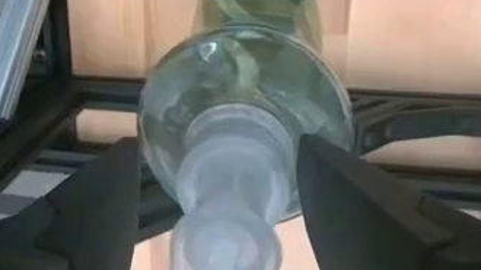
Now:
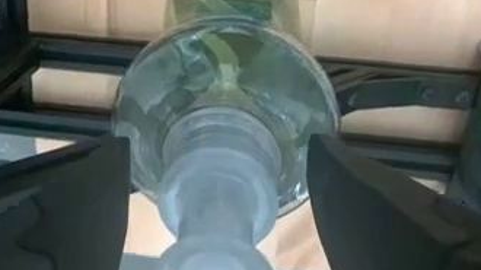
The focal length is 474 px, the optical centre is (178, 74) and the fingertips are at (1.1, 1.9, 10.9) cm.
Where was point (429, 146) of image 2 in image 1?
[473, 176]
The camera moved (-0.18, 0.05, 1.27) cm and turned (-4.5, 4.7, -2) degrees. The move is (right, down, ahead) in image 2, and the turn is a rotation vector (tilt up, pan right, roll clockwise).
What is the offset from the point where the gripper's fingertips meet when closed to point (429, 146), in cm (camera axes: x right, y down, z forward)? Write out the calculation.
Same point in image 1: (473, 176)
Lens distortion: small, but the point shifts too little to triangulate reliably
Depth by eye ≈ 31.4 cm
Right of the camera ≈ 16.8 cm
Down from the camera ≈ 4.8 cm
Offset = (right, down, depth) - fingertips = (16.8, 4.8, 31.4) - (1.1, 1.9, 10.9) = (15.7, 2.9, 20.5) cm
Between the fingers? no
